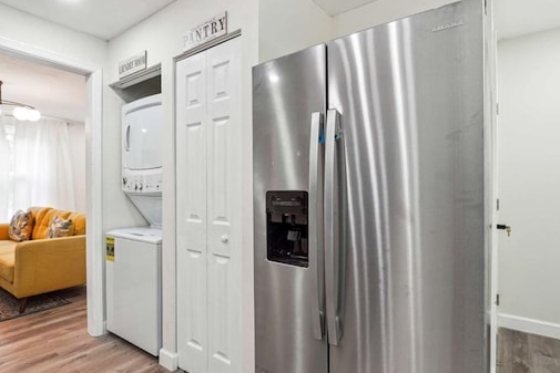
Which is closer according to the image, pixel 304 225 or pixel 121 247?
pixel 304 225

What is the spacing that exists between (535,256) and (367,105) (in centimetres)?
251

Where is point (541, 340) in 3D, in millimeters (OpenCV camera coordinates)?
(2070, 1229, 2571)

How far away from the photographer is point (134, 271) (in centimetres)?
233

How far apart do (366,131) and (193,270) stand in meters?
1.38

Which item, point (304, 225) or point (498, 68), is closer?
point (304, 225)

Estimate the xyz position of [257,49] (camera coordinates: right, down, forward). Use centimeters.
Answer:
(-12, -70, 168)

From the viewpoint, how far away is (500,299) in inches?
112

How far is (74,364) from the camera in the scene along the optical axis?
2113mm

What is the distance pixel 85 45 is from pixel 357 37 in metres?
2.35

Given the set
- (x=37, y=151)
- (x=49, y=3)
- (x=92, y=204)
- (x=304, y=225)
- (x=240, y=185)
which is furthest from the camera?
(x=37, y=151)

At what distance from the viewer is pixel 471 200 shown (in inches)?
39.7

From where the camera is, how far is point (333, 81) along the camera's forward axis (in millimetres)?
1285

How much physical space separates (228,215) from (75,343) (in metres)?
1.84

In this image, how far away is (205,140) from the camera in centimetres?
194

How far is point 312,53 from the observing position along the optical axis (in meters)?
1.35

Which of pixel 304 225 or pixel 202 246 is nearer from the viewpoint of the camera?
pixel 304 225

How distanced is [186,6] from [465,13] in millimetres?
1658

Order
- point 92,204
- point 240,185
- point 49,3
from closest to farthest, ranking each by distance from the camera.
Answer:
point 240,185 → point 49,3 → point 92,204

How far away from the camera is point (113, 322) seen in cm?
250

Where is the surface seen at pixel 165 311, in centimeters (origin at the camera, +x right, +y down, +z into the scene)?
(-79, 87, 213)

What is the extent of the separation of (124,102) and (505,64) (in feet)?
10.8

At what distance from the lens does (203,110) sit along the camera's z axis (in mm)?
1955
